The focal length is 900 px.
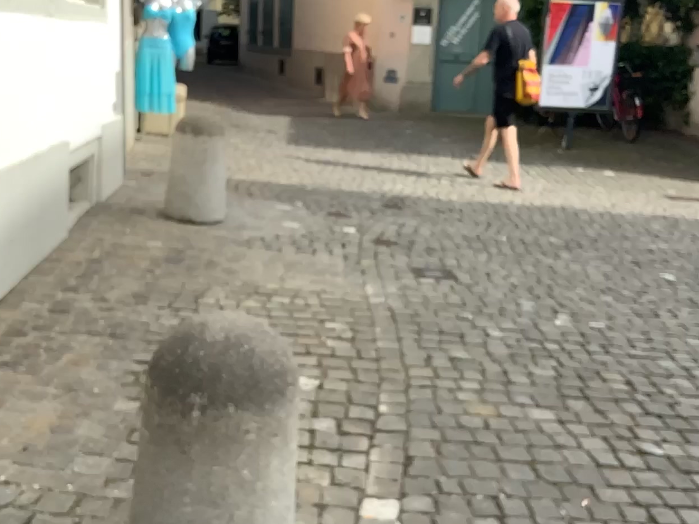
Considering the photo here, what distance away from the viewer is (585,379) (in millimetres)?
3747

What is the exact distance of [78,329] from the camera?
3701 millimetres

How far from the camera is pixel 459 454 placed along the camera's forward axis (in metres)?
2.96

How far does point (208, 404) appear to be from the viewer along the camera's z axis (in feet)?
6.04

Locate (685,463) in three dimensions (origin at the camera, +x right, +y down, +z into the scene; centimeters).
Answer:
(116, 69, 308)

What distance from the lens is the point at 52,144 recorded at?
15.2ft

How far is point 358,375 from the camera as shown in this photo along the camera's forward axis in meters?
3.56

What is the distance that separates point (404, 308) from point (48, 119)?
2.01 meters

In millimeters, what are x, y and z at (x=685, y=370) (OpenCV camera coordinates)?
(1506, 489, 4016)

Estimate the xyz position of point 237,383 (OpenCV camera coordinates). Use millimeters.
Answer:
(-231, 251, 1850)

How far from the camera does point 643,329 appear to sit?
4549 mm

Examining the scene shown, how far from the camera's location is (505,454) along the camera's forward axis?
2.99 m

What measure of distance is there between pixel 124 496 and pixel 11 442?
18.4 inches

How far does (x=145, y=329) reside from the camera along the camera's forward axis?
12.5ft
